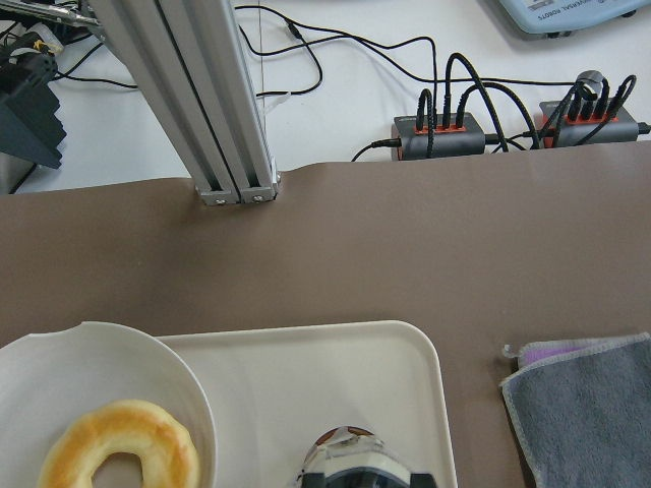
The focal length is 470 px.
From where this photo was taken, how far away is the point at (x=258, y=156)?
roughly 35.4 cm
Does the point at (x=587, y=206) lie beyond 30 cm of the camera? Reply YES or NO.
YES
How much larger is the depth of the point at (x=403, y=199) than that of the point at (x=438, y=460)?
roughly 7.5 cm
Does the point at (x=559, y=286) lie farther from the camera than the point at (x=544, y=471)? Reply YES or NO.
YES
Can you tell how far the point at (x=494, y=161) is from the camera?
roughly 42.9 cm
